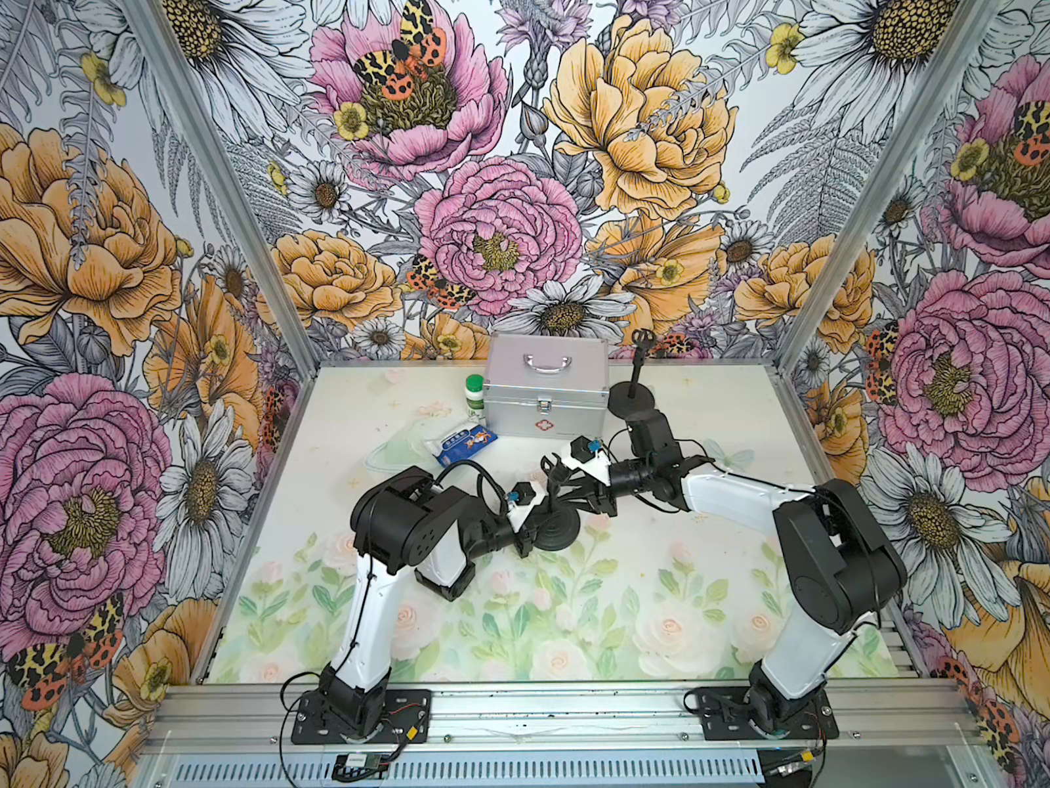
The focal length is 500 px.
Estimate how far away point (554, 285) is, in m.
1.11
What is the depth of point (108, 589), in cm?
67.1
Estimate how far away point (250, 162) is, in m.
0.90
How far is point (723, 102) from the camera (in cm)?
83.3
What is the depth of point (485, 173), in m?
0.92
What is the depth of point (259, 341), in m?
1.05
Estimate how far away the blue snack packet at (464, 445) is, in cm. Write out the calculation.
Real span ≈ 12.1 cm
Opposite edges: (439, 460), (489, 430)
Apparent span = √((489 - 439)² + (460 - 430)²) = 58 px
Depth = focal length × real span / apparent span = 500 × 12.1 / 58 = 104.3 cm
